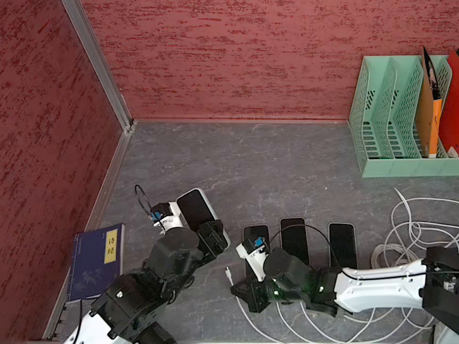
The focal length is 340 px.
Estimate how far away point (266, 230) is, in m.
0.96
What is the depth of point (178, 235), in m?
0.56
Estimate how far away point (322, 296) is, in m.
0.62
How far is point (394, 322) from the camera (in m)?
0.82
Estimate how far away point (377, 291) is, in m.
0.54
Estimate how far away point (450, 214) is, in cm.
101.1
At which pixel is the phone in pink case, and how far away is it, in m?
(293, 237), 0.922 m
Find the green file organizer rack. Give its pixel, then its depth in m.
(390, 134), 1.186 m
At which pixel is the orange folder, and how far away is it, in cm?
(430, 119), 91.6 cm
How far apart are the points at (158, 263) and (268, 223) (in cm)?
47.0
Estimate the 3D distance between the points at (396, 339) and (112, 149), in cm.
104.5
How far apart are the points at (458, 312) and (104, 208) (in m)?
0.95
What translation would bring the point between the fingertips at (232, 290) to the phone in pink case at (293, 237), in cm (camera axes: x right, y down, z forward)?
14.7, -9.1, 13.6
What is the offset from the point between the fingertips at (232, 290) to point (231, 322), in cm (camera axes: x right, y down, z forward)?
-0.6, 8.7, 2.8
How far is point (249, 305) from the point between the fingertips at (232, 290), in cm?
9.3
